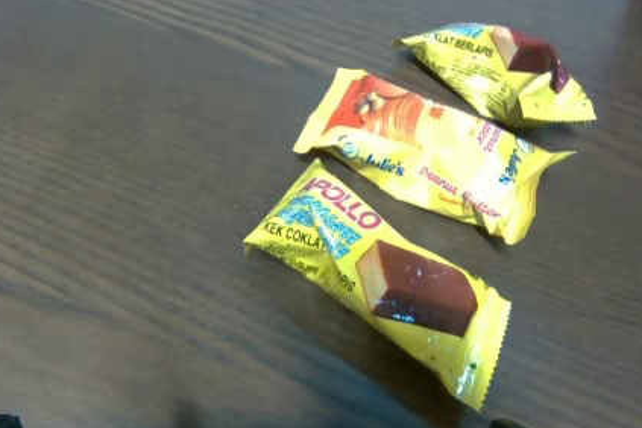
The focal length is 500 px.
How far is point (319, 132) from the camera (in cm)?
23.5
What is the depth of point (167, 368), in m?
0.190
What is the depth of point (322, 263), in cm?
19.9
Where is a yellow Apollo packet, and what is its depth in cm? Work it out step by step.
Location: (425, 304)
Edge pixels: (279, 201), (496, 357)
Apparent span = sqrt((496 - 279)^2 + (357 - 201)^2) = 267 px
Physical span: about 10.4 cm
Distance = focal length * physical span / apparent span = 500 * 10.4 / 267 = 19.5 cm
